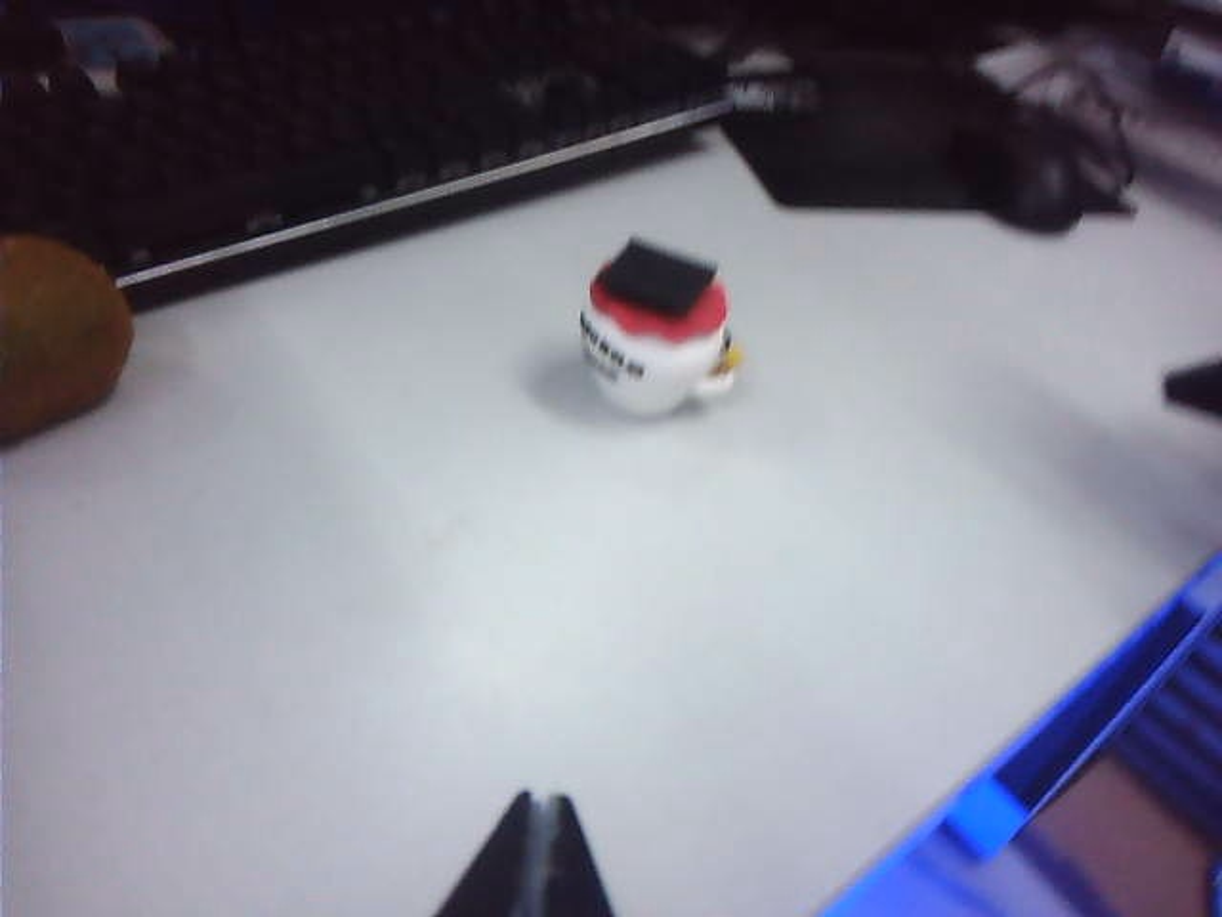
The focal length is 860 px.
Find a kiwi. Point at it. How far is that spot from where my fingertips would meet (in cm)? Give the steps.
Where the fingertips would meet: at (542, 808), depth ≈ 9.5 cm
Kiwi: at (58, 337), depth ≈ 26.9 cm
Ahead = object depth - fingertip depth = 26.9 - 9.5 = 17.4 cm
Right of the fingertips ≈ -16.7 cm
Down from the fingertips ≈ -7.6 cm
Total distance = √(ahead² + right² + down²) = √(17.4² + (-16.7)² + (-7.6)²) = 25.3 cm
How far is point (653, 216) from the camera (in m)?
0.466
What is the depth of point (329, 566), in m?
0.261
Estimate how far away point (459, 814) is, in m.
0.210
